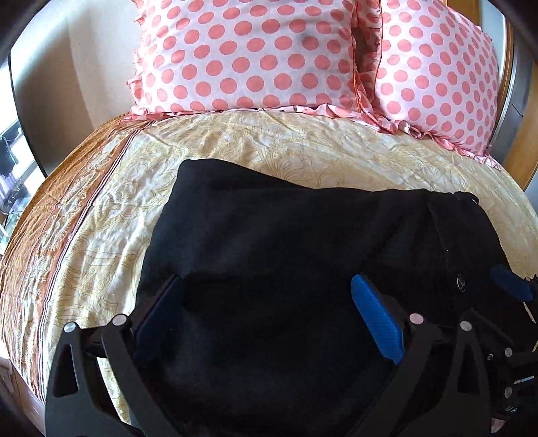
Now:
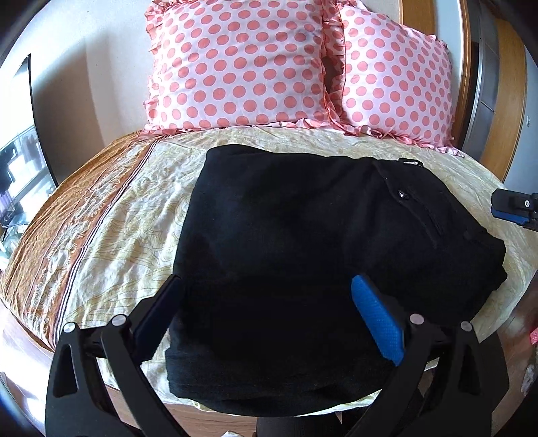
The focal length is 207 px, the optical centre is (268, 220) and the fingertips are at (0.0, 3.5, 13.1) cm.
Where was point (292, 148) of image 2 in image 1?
[310, 152]
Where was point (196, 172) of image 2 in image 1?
[168, 193]
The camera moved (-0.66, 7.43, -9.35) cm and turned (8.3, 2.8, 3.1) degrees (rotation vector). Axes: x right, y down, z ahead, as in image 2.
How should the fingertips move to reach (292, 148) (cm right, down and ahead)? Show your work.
Match in image 1: (310, 152)
Lens distortion: small
Without the rotation = (310, 152) rotated by (-8.3, -2.8, -3.1) degrees = (295, 183)
Disparity in y = 183 − 148 = 35 px
Pixels from centre = 183 − 220 = -37 px
Depth = (focal length × move down − pixels from centre × move ahead) / disparity = (207 × 7.43 − (-37) × (-9.35)) / 35 = (1538.01 − 345.95) / 35 = 1192.06 / 35 = 34.1 cm
Right of the camera ≈ 4.1 cm
Down from the camera ≈ -12.3 cm
From the fingertips = (right, down, depth) − fingertips = (4.1, -12.3, 34.1) − (0.0, 3.5, 13.1) = (4.1, -15.8, 21.0) cm
Would closing now pinch that exact spot? no
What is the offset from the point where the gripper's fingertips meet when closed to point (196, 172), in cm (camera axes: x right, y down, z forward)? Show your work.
Match in image 1: (168, 193)
Lens distortion: small
Without the rotation = (168, 193) rotated by (-8.3, -2.8, -3.1) degrees = (155, 229)
Disparity in y = 229 − 172 = 57 px
Pixels from centre = 229 − 220 = 9 px
Depth = (focal length × move down − pixels from centre × move ahead) / disparity = (207 × 7.43 − 9 × (-9.35)) / 57 = (1538.01 − (-84.15)) / 57 = 1622.16 / 57 = 28.5 cm
Right of the camera ≈ -10.5 cm
Down from the camera ≈ -7.0 cm
From the fingertips = (right, down, depth) − fingertips = (-10.5, -7.0, 28.5) − (0.0, 3.5, 13.1) = (-10.5, -10.5, 15.4) cm
Would closing now pinch that exact spot? no
